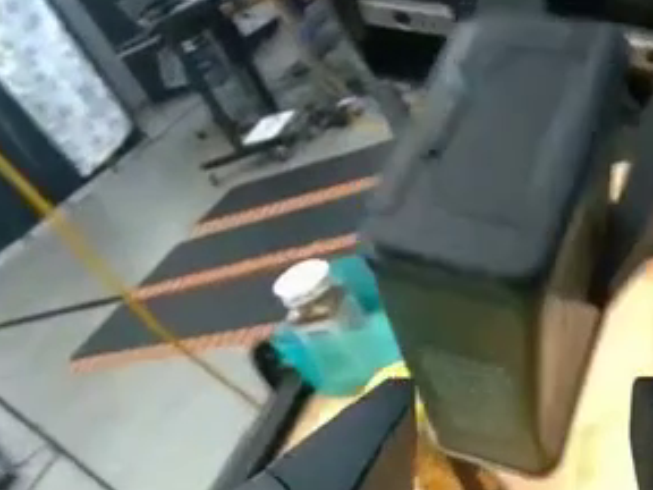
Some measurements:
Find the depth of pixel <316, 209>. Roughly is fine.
3.5 metres
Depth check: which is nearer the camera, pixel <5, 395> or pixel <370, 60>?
pixel <370, 60>
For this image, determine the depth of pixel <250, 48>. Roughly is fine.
4.8 metres
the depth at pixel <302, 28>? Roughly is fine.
4.7 metres
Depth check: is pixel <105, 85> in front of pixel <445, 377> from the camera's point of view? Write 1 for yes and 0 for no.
0
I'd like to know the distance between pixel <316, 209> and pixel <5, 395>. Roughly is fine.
1.6 metres
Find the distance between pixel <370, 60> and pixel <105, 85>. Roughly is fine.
6.2 metres
